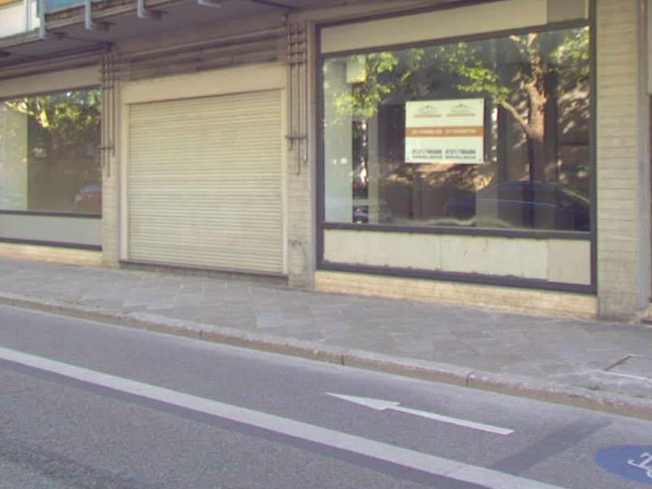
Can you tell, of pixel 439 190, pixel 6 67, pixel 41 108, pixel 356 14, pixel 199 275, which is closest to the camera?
pixel 356 14

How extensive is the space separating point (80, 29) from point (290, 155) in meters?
3.70

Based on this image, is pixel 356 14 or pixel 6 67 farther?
pixel 6 67

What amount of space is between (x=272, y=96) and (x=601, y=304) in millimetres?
4890

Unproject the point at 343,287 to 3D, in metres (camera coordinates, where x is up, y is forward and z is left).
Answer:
(-0.50, 10.25, -0.20)

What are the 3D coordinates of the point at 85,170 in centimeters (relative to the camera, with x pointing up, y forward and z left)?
(194, 2170, 653)

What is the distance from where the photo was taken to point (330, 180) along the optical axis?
1061 cm

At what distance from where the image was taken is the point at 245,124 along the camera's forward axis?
11199 mm

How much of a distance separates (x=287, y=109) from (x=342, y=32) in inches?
49.2

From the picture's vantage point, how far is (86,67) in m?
13.3

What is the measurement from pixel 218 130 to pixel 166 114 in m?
1.16

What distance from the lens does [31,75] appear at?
14248 millimetres

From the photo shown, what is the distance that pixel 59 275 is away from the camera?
41.5ft

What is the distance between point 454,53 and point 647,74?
8.67 feet

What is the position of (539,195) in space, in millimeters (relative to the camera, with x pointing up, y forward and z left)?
(975, 16676, -4254)

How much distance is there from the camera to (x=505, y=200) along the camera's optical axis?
48.1 ft

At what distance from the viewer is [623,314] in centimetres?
813

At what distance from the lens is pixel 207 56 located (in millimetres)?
11326

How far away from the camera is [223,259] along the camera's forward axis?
11568 mm

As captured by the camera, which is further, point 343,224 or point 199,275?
point 199,275

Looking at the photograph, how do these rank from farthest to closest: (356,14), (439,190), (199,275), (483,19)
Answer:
1. (439,190)
2. (199,275)
3. (356,14)
4. (483,19)

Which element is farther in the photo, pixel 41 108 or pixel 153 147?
pixel 41 108

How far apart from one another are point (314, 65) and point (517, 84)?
565cm
